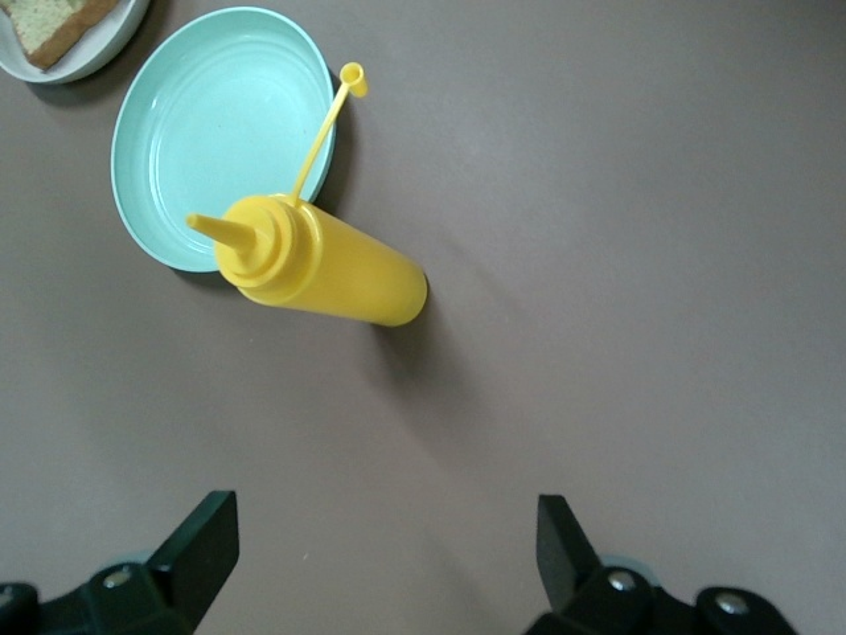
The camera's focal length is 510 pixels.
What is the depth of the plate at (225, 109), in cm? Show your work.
Actual size: about 19.7 cm
Opposite edges: (125, 225), (303, 31)
Apparent size = sqrt((303 - 125)^2 + (225 - 31)^2) = 263 px
Depth = focal length * actual size / apparent size = 510 * 19.7 / 263 = 38.2 cm
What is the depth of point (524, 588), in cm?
29.9
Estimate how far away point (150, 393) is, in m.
0.401
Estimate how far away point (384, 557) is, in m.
0.328
